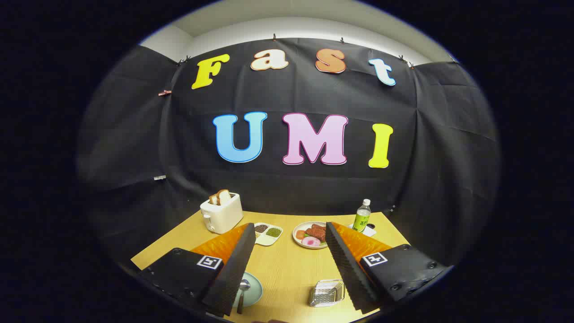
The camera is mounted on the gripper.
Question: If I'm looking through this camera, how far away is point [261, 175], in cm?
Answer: Around 85.2 centimetres.

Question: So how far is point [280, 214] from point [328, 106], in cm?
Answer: It's about 81.2 centimetres.

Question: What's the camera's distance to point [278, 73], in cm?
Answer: Estimated at 72.6 centimetres.

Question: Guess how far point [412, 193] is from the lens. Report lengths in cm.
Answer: About 77.7 centimetres.

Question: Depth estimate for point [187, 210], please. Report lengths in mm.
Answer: 934 millimetres.

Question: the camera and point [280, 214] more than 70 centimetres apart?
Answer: yes

